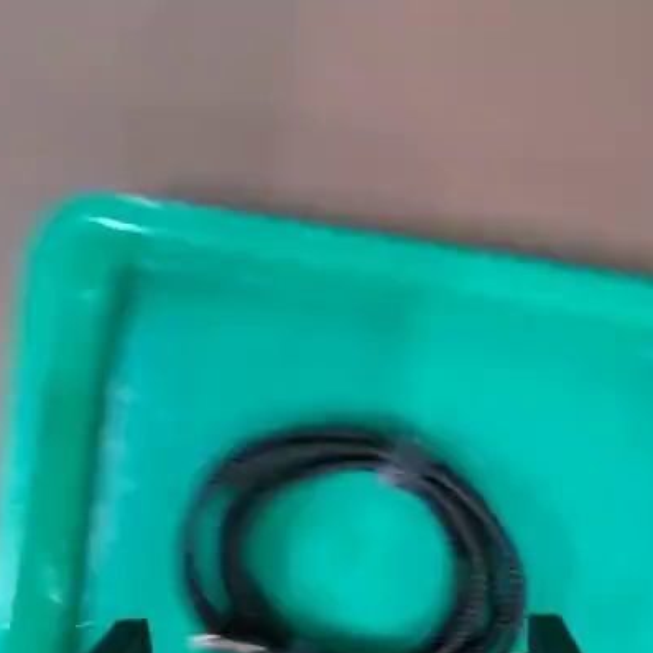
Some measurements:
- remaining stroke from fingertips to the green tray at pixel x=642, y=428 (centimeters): 11.8
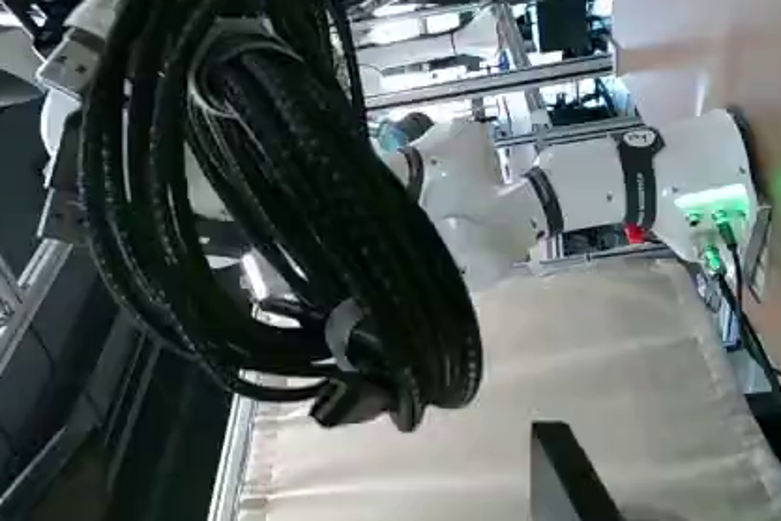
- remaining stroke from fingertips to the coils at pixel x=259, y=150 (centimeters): 3.1
